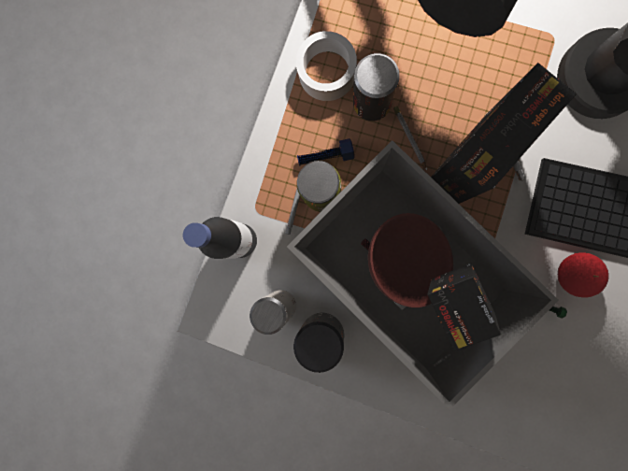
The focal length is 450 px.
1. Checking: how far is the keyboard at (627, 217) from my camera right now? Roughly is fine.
71 centimeters
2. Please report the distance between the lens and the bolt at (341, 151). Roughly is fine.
74 centimeters
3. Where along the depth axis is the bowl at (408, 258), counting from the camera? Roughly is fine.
67 centimeters
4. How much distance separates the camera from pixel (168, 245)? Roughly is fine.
165 centimeters
